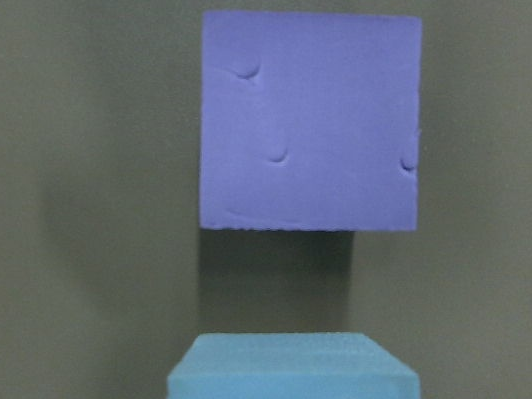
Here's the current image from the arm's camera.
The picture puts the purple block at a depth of 13 centimeters.
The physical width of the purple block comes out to 6 centimeters.
